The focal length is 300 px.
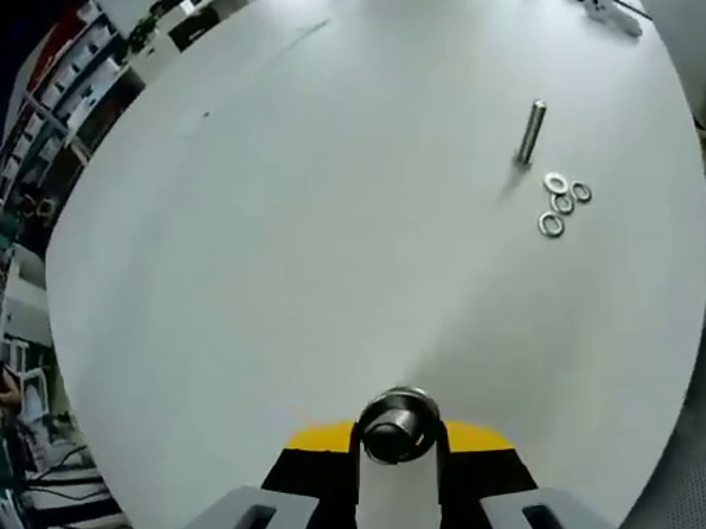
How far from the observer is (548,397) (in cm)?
12.9

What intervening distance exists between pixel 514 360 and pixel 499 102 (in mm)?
221

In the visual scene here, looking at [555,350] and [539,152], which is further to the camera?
[539,152]

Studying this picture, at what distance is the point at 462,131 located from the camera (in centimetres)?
21.0

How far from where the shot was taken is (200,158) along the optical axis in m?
0.29

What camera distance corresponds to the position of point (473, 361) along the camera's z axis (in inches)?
5.91

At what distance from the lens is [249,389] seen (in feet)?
0.60

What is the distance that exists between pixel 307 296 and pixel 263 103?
25.0 centimetres

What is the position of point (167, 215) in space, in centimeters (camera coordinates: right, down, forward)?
(-20.7, -5.8, 27.7)

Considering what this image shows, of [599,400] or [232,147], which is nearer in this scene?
[599,400]

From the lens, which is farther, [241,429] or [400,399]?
[241,429]

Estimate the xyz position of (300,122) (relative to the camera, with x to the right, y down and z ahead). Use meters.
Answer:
(-0.054, -0.139, 0.262)

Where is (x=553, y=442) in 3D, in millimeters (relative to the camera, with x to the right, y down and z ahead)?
(114, 103, 118)

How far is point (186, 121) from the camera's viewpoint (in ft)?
1.17

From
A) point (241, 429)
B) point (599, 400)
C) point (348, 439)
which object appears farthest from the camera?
point (241, 429)

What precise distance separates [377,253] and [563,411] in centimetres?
15.5

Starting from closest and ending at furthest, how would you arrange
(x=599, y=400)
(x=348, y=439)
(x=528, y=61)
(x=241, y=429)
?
(x=348, y=439) → (x=599, y=400) → (x=241, y=429) → (x=528, y=61)

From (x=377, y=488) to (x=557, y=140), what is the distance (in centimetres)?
29.0

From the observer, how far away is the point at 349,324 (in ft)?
0.59

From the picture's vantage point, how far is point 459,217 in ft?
0.60

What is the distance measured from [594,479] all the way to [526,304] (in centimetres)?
13.0

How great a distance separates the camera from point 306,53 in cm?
33.0

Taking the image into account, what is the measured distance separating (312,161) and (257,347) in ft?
0.50
